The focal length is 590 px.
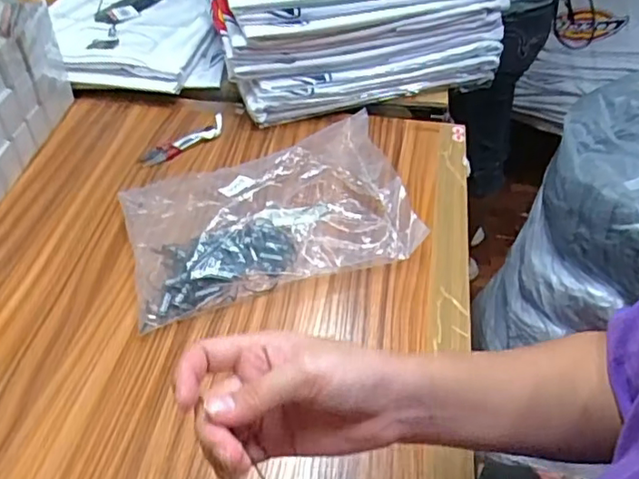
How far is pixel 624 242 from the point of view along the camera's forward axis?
77.1 cm

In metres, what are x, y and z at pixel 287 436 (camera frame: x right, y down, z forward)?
(-0.018, 0.110, 0.332)

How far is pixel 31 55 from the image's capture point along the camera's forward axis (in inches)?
28.37

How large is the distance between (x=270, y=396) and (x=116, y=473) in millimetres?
210

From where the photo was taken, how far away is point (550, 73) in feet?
5.49

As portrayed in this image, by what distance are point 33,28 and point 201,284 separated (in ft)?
1.31

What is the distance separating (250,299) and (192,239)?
0.10 m

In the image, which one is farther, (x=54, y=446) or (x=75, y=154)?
(x=75, y=154)

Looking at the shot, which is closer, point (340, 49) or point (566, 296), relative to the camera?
point (340, 49)

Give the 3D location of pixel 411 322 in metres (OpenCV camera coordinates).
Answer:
(0.084, 0.075, 0.536)

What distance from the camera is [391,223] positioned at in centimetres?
58.4

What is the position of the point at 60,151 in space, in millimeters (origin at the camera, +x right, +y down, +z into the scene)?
(-309, -106, 711)

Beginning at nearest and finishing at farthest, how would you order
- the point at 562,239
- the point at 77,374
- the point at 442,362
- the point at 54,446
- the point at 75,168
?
the point at 442,362, the point at 54,446, the point at 77,374, the point at 75,168, the point at 562,239

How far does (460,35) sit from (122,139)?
45.2cm

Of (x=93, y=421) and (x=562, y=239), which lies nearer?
(x=93, y=421)

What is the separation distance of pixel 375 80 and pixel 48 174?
411 mm

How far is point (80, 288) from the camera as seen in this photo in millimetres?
570

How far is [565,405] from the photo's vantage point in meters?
0.37

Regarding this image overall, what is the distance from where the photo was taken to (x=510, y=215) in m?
2.00

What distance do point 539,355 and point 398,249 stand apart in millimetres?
207

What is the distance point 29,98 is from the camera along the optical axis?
694 mm

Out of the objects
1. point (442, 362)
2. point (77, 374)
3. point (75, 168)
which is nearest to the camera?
point (442, 362)

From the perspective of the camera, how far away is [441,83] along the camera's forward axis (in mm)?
786
